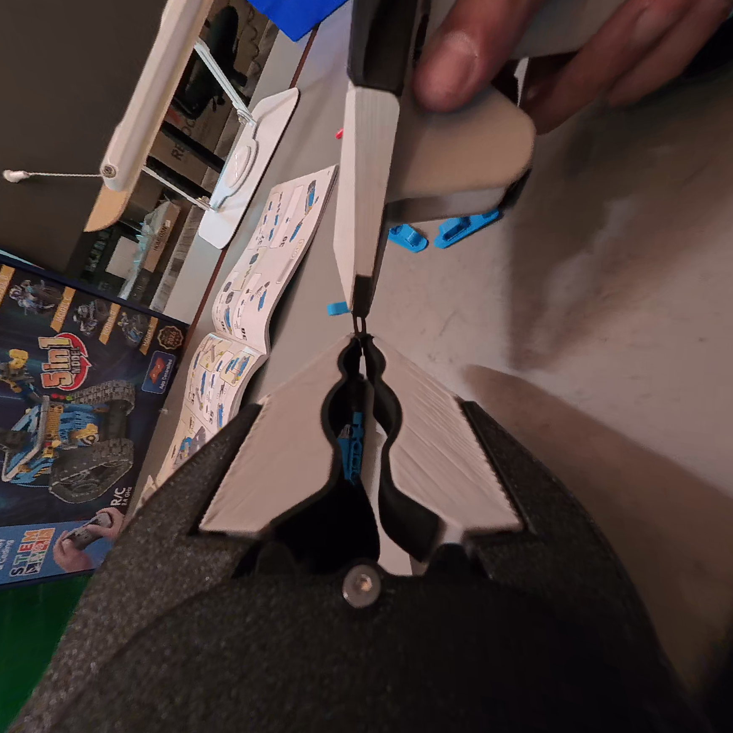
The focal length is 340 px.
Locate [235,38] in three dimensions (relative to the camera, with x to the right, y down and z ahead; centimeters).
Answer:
(-77.8, -194.2, 200.1)

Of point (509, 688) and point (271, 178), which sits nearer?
point (509, 688)

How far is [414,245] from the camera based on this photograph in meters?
0.211

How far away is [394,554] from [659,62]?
0.711 ft

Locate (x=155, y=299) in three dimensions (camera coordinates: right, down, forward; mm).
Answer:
(-2073, -660, 3328)

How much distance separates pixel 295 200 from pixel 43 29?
0.257 meters

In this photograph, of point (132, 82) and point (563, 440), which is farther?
point (132, 82)

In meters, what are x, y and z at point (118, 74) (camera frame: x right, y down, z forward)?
(-0.238, -0.280, 0.325)

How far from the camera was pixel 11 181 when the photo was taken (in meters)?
0.327

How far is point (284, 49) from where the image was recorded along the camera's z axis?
518 millimetres

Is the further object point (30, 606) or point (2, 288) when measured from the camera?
point (30, 606)

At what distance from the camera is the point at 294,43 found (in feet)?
1.615

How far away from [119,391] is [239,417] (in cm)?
41.3

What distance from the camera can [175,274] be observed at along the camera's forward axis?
319.0 cm

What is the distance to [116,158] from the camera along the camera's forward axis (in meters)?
0.331

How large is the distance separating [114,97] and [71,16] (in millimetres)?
63

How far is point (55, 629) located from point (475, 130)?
56.8cm

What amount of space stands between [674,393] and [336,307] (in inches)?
6.05

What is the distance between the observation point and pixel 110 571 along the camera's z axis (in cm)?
5.7

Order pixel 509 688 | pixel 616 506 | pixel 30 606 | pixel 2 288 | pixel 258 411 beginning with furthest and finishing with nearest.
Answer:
1. pixel 30 606
2. pixel 2 288
3. pixel 616 506
4. pixel 258 411
5. pixel 509 688

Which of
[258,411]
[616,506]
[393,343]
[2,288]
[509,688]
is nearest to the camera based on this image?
[509,688]

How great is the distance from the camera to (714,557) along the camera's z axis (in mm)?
98

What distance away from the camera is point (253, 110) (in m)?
0.525
